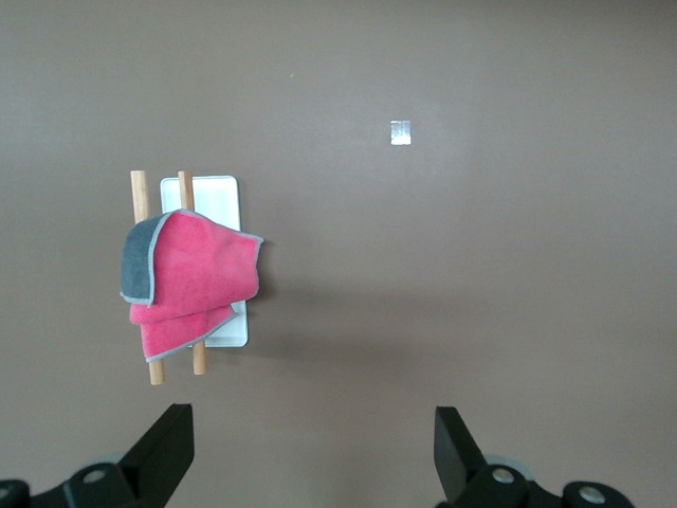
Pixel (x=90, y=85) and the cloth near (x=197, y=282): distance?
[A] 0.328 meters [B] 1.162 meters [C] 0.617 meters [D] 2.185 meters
A
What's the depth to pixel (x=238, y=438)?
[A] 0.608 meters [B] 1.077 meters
A
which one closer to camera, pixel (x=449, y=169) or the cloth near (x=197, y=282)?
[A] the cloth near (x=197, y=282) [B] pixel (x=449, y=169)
A
